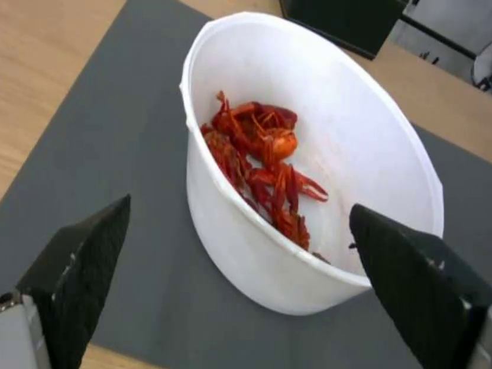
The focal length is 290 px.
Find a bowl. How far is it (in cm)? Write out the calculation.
Pixel: (360, 148)
Edges: (194, 223), (382, 89)
Apparent size = sqrt((382 - 194)^2 + (223 - 89)^2) = 231 px
True size ≈ 22.2 cm
Distance from the camera = focal length * true size / apparent size = 290 * 22.2 / 231 = 27.9 cm
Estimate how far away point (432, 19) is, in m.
2.58
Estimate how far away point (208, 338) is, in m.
0.23
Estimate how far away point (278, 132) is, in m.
0.31
